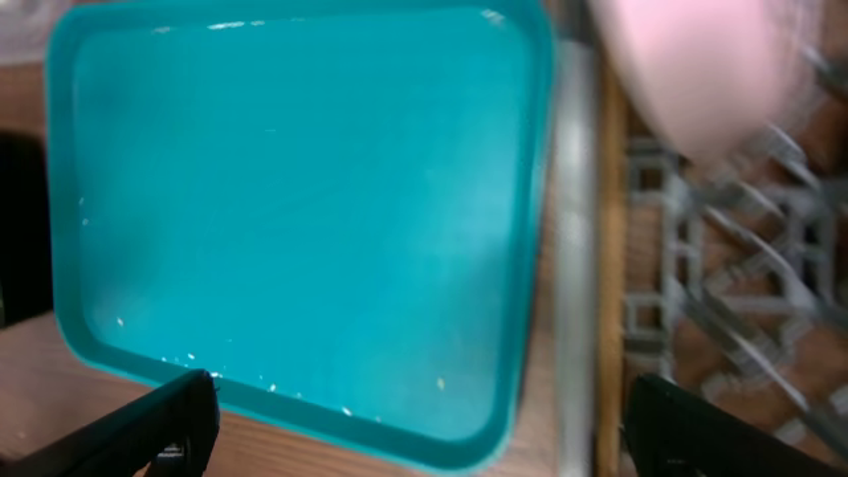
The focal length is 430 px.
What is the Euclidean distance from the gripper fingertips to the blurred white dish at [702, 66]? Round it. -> Approximately 9 centimetres.
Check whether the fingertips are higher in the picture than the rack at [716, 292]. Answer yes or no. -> No.
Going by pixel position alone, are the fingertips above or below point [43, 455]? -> The fingertips appear above point [43, 455] in the image.
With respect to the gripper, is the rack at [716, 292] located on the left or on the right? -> From what I can see, right.
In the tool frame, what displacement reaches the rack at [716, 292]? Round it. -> In the gripper frame, the offset from the fingertips to the rack at [716, 292] is 15 centimetres to the right, 4 centimetres down and 11 centimetres forward.
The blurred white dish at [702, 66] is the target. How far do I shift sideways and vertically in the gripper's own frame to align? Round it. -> Go 6 centimetres to the right and 7 centimetres up.
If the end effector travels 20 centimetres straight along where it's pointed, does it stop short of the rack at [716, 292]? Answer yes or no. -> no
